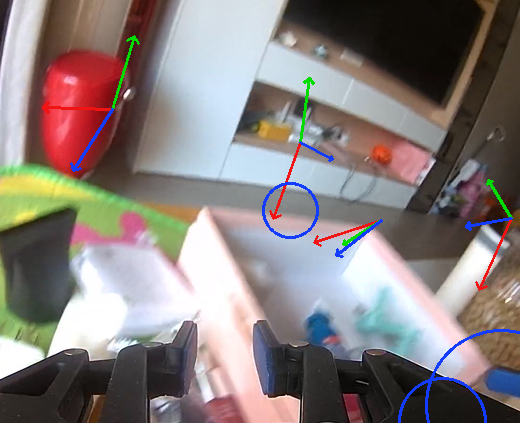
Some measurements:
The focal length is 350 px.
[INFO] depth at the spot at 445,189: 3.1 meters.
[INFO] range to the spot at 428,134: 2.4 meters.
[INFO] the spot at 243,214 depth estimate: 0.3 meters.
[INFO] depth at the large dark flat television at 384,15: 1.8 meters.
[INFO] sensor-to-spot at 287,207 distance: 1.9 meters.
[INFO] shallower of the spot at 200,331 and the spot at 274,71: The spot at 200,331.
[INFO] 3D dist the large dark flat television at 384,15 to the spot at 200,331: 2.2 meters.
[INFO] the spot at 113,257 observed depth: 0.2 meters.
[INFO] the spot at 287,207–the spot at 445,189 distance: 2.1 meters.
